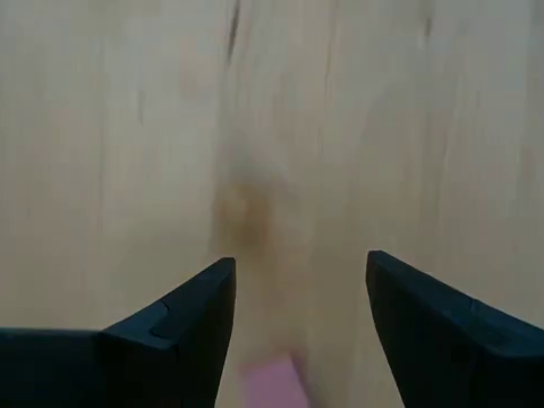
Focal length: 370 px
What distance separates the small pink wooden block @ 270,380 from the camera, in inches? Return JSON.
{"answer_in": 6}
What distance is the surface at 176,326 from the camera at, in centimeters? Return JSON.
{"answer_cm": 6}
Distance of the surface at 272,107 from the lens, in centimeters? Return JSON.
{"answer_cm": 17}
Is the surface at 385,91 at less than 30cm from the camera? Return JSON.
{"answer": true}
